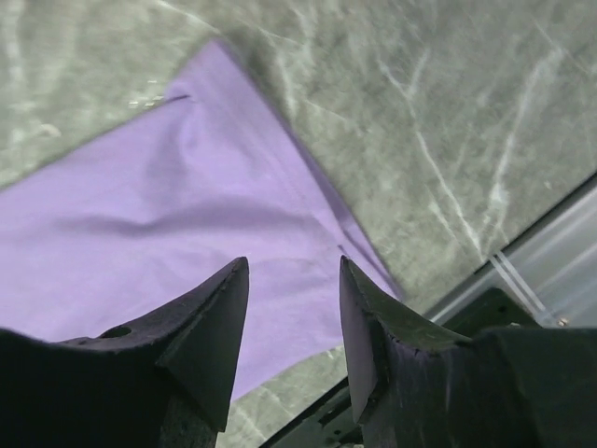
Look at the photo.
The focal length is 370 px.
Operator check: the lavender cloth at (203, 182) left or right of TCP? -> left
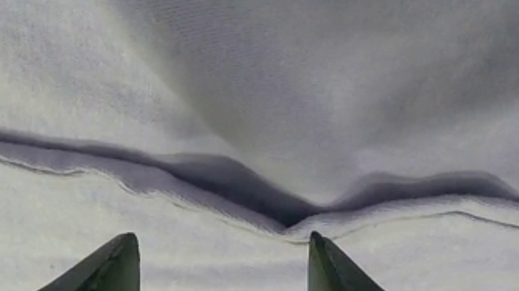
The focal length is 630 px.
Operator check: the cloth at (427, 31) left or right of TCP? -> right
